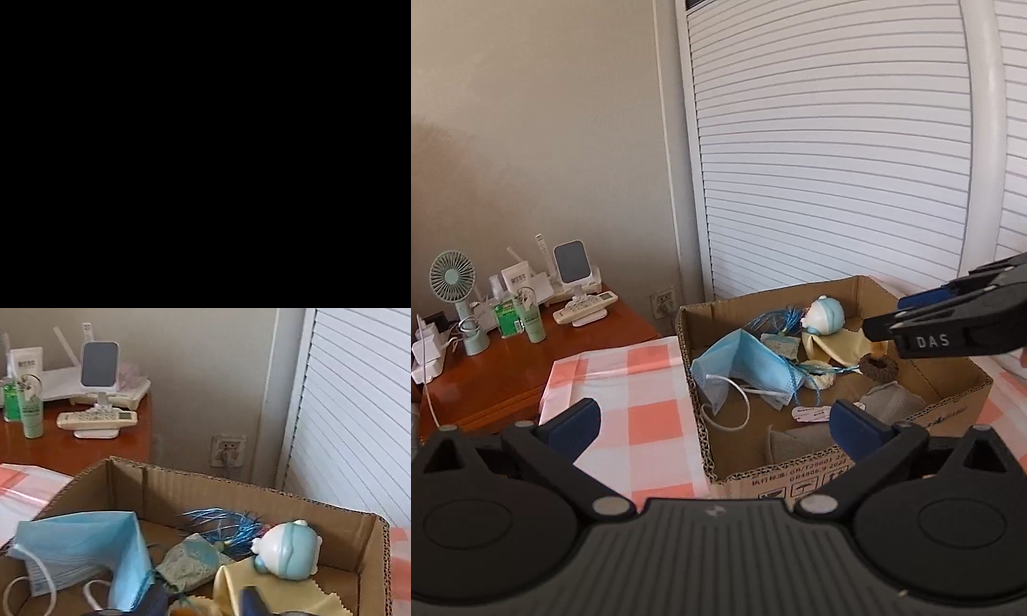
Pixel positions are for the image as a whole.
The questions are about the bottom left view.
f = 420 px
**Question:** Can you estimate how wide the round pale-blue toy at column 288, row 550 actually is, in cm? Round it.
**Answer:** Approx. 5 cm.

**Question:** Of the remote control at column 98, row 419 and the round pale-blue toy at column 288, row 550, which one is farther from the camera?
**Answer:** The remote control.

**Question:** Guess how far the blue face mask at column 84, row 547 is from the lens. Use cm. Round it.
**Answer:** Approx. 29 cm.

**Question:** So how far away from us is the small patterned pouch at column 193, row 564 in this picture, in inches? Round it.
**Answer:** Approx. 12 in.

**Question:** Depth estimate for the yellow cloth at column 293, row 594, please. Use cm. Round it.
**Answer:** Approx. 32 cm.

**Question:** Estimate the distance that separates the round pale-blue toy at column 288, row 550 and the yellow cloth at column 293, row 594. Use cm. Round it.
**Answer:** Approx. 4 cm.

